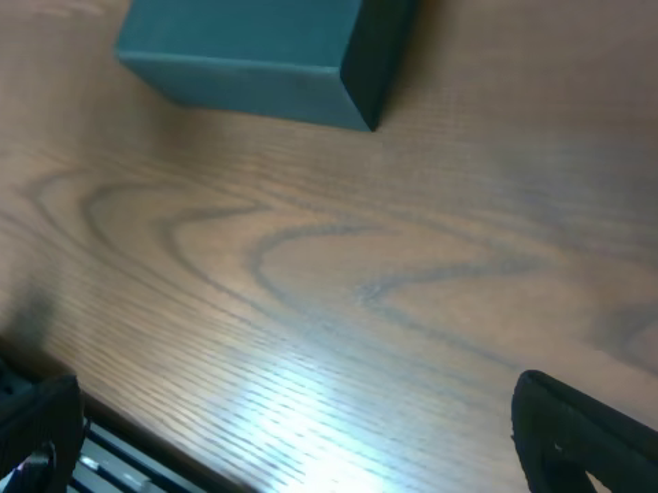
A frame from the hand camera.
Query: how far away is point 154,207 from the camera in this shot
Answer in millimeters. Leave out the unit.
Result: 393
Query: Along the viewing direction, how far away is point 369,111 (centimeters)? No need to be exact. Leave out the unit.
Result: 32
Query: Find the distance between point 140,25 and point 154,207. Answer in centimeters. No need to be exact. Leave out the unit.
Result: 15
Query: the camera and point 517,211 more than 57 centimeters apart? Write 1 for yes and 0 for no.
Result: 0
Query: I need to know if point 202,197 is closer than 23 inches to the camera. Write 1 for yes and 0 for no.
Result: 1
